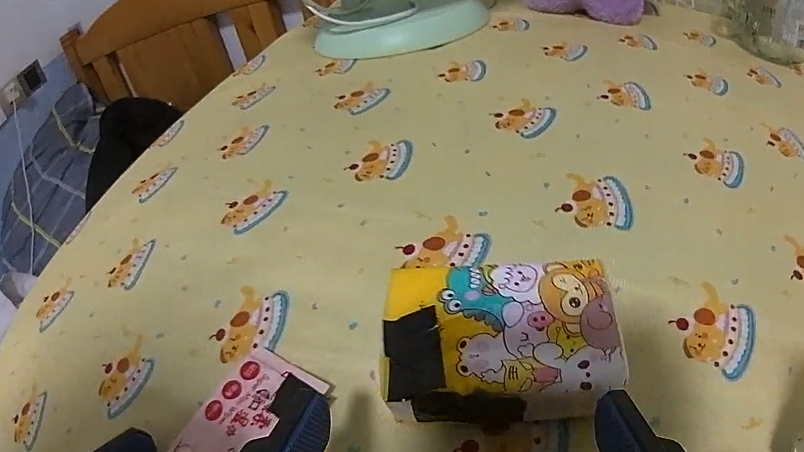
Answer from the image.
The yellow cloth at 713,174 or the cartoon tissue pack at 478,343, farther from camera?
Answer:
yellow cloth
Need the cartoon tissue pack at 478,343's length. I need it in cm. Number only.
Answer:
7.2
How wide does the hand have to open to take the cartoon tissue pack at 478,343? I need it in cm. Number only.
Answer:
5.0
